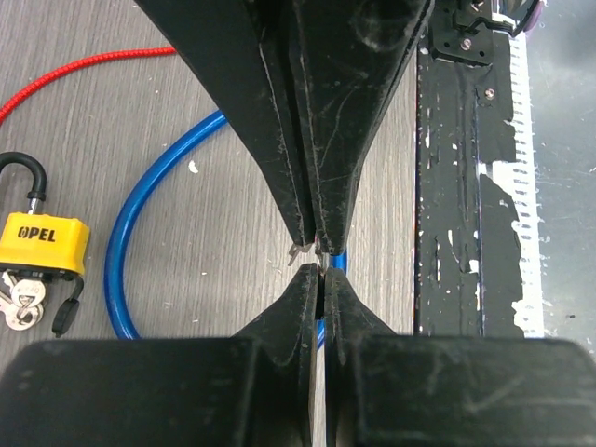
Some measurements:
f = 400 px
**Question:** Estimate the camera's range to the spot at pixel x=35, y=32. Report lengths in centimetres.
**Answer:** roughly 31.7 centimetres

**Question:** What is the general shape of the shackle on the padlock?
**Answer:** The shackle has a curved, hook-like shape.

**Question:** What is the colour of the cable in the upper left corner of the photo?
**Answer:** The cable in the upper left corner is red.

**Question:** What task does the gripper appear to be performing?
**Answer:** The gripper appears to be handling a thin, slender item between its tips above a surface with cables, although the exact purpose is not clear.

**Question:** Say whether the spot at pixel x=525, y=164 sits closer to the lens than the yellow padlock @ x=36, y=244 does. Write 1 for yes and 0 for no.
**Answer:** 0

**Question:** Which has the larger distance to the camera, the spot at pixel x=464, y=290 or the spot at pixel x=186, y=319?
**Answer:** the spot at pixel x=464, y=290

